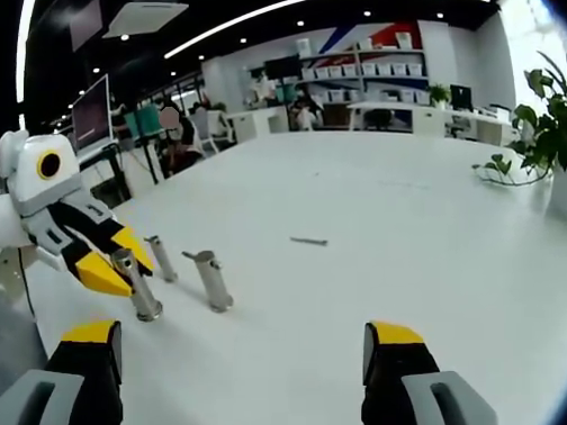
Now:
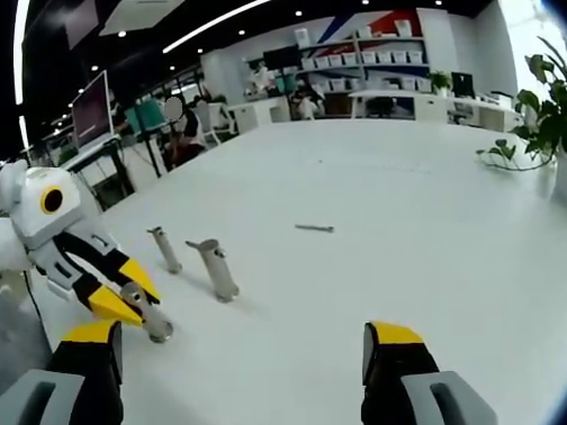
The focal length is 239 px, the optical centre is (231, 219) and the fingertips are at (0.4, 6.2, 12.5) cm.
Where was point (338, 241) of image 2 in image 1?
[332, 253]
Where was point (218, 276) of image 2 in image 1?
[213, 286]
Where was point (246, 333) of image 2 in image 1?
[241, 342]
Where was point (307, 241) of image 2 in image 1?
[302, 253]
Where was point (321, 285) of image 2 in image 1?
[315, 296]
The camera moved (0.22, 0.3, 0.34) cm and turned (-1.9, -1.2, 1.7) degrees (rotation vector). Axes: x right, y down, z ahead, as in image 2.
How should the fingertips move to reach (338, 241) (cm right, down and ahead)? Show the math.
Same point in image 1: (332, 253)
Lens distortion: small
Without the rotation = (332, 253) rotated by (1.9, 1.2, -1.7) degrees = (338, 242)
Disparity in y = 242 − 241 = 1 px, too small to triangulate
Estimated depth ≈ 26.2 cm
Right of the camera ≈ 12.6 cm
Down from the camera ≈ 2.6 cm
Offset = (right, down, depth) − fingertips = (12.6, 2.6, 26.2) − (0.4, 6.2, 12.5) = (12.2, -3.6, 13.7) cm
Between the fingers? no
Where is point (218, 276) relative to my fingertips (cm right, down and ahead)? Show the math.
Same point in image 1: (213, 286)
Lens distortion: small
Without the rotation = (213, 286) rotated by (1.9, 1.2, -1.7) degrees = (220, 278)
Disparity in x = 220 − 218 = 2 px, too small to triangulate
Estimated depth ≈ 21.6 cm
Right of the camera ≈ -1.2 cm
Down from the camera ≈ 5.3 cm
Offset = (right, down, depth) − fingertips = (-1.2, 5.3, 21.6) − (0.4, 6.2, 12.5) = (-1.6, -0.9, 9.1) cm
Between the fingers? no
